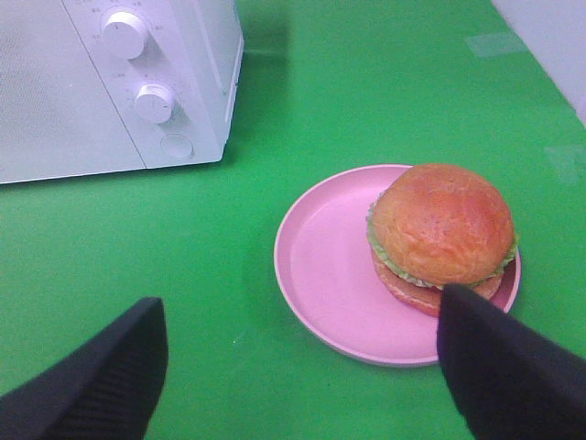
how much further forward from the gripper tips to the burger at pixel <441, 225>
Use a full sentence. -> Measured along the approach axis, the fingertips are short of the burger at pixel <441, 225> by 19.1 cm.
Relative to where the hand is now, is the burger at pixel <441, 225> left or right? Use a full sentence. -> Aligning the TCP with the burger at pixel <441, 225> requires a shift to the right.
